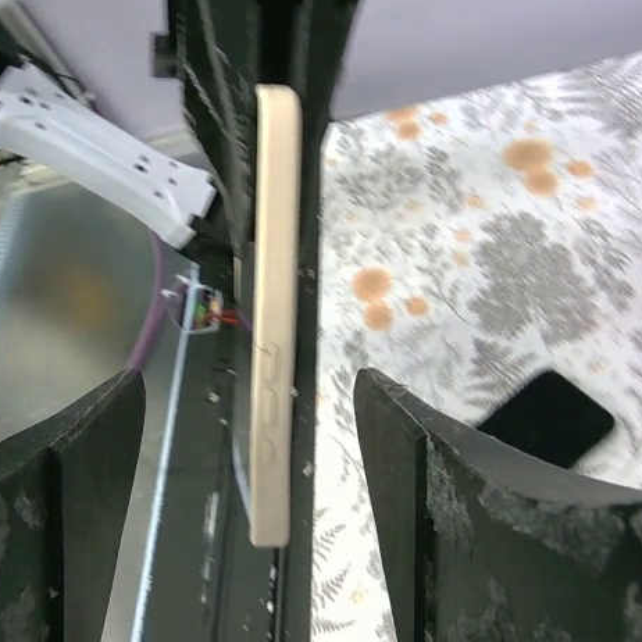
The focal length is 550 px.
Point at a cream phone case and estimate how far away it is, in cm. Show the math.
Location: (278, 191)
Opposite edges: (270, 546), (279, 87)
Apparent span = √((279 - 270)² + (546 - 87)²) = 459 px
True span ≈ 14.5 cm
Depth = focal length · true span / apparent span = 550 · 14.5 / 459 = 17.4 cm
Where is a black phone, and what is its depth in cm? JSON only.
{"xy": [549, 420], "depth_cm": 43.9}
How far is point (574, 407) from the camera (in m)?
0.44
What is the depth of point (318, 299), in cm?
58.6
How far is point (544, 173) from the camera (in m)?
0.56
